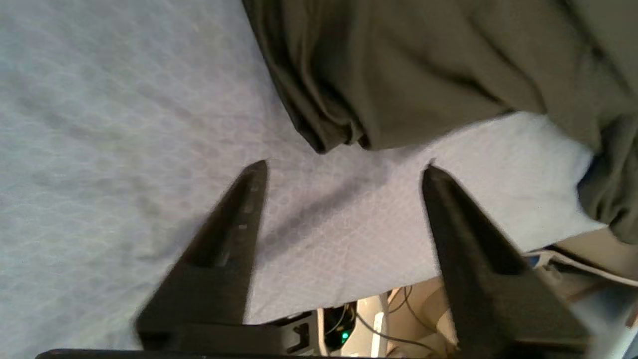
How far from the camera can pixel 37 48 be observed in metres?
0.107

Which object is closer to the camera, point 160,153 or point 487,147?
point 160,153

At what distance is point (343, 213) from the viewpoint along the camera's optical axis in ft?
0.662

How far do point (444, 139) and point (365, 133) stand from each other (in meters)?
0.085

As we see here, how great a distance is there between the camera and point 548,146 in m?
0.289

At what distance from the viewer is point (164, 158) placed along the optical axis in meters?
0.141

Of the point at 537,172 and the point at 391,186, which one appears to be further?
the point at 537,172

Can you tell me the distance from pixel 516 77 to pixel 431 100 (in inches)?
2.78

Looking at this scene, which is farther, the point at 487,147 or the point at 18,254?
the point at 487,147

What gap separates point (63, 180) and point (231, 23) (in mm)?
91

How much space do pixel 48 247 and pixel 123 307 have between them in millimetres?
46

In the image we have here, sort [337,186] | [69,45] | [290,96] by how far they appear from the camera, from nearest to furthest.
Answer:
[69,45] < [290,96] < [337,186]

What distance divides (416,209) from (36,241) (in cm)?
21.6

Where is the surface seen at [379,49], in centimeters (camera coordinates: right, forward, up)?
(2.9, 15.6, 6.5)

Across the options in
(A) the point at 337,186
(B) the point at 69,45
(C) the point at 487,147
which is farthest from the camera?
(C) the point at 487,147

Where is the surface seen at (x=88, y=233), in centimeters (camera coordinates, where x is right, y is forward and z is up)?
(-9.9, 13.7, -2.1)

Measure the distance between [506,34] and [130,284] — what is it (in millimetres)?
239

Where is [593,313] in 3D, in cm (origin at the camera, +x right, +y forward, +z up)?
(98.4, 115.4, -46.3)

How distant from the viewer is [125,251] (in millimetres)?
147

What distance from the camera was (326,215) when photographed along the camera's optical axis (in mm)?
193

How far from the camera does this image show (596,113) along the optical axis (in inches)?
10.37

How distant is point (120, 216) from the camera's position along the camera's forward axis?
14.0 cm

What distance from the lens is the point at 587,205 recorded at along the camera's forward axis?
0.366 meters
